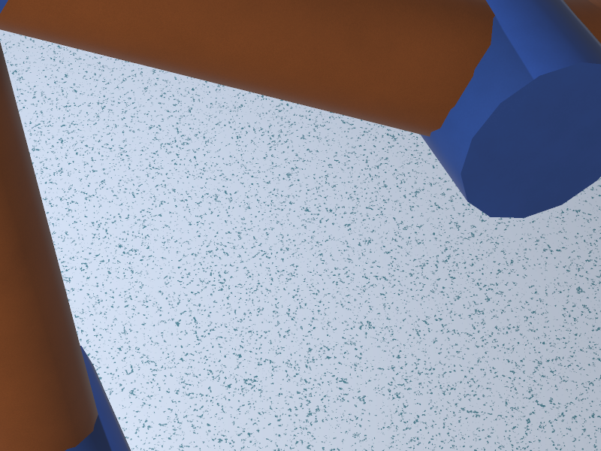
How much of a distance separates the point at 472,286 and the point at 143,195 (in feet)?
0.981

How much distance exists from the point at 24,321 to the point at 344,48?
23.2 centimetres

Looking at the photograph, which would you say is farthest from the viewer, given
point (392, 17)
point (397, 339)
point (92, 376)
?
point (397, 339)

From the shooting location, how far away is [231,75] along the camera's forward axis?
2.547ft

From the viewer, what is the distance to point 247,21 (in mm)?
755

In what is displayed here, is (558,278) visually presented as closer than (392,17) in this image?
No

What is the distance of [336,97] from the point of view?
80.4 cm

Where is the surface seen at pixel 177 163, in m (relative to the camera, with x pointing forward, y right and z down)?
(1.440, -0.109, -0.055)

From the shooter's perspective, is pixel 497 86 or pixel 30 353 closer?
pixel 497 86

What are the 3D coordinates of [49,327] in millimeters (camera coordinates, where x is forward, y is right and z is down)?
(887, -137, 56)

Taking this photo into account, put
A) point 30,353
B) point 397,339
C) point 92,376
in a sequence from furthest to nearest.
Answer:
point 397,339
point 92,376
point 30,353

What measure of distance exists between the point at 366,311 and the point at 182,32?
23.87 inches

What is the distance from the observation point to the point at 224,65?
769mm

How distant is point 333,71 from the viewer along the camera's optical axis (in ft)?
2.581

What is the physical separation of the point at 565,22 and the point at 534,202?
99 millimetres

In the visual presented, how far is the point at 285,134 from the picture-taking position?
1464 millimetres

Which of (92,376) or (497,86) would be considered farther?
(92,376)

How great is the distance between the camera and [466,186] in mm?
837

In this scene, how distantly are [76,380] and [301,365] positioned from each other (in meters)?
0.371

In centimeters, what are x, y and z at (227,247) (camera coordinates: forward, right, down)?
(137.1, -6.2, 1.9)

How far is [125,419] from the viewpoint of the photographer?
125.0 cm

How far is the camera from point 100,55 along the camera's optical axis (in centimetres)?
154.1

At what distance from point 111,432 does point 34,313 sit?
15.1 cm
